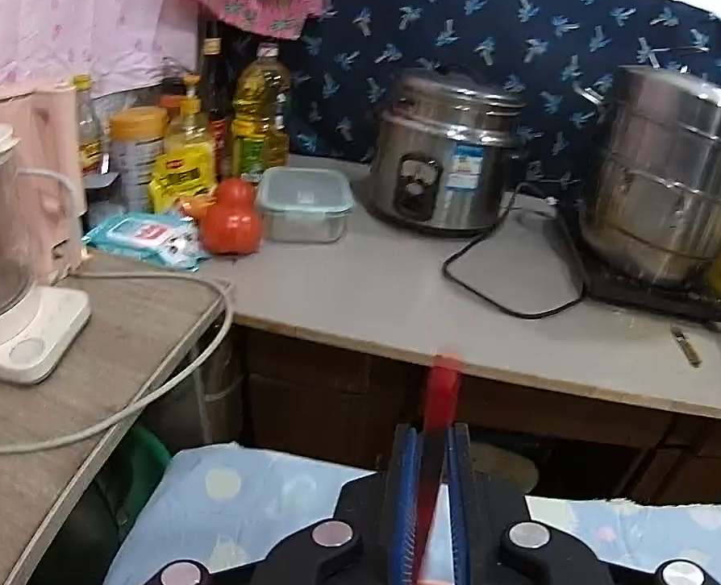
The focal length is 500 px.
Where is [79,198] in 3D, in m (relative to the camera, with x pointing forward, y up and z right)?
(0.496, 0.107, -0.324)

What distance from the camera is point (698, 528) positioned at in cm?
38.1

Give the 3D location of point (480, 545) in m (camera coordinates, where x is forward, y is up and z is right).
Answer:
(0.072, -0.042, 0.019)

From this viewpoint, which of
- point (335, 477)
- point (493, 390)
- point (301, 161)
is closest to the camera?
point (335, 477)

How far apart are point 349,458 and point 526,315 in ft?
1.369

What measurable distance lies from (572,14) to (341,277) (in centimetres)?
70.8

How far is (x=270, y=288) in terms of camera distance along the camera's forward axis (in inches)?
25.55

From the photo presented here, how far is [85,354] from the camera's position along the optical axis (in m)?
0.453

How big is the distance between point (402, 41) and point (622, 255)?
0.623 meters

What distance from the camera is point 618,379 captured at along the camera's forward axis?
551 mm

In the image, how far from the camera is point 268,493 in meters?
0.400

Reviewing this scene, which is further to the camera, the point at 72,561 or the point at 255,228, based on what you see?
the point at 255,228

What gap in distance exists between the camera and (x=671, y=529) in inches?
15.05

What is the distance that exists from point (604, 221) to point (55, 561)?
0.914m

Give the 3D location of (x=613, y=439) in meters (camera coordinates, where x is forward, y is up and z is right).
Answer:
(0.705, -0.240, 0.405)

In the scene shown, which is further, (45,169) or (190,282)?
(190,282)

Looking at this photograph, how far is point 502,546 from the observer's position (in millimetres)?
69

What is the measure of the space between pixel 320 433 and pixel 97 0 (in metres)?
0.858

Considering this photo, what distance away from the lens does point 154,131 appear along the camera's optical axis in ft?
2.356

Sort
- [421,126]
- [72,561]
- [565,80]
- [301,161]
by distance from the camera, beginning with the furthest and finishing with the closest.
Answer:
[301,161] → [565,80] → [421,126] → [72,561]

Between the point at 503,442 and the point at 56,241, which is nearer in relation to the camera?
the point at 56,241

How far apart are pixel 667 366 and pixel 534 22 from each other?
0.708 m

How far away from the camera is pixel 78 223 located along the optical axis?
582 millimetres
